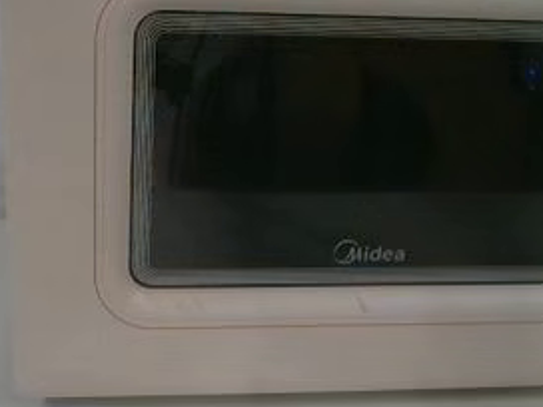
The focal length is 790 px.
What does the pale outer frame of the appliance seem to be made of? It seems to be made of smooth plastic or painted metal.
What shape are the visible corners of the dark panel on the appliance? Rounded
Would you say the door at pixel x=378, y=148 sits under 0.6 m away from the camera? Return JSON. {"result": true}
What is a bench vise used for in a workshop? It holds a workpiece firmly in place while someone works on it.
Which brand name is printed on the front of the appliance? Midea
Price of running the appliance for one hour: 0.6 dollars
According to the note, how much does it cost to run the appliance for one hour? 0.6 dollars
